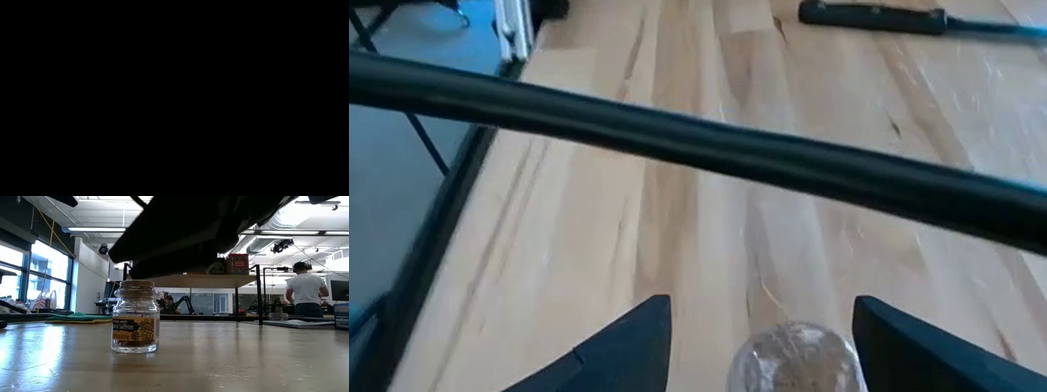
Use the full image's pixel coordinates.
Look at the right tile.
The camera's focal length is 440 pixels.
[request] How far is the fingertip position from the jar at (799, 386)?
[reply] 0.8 inches
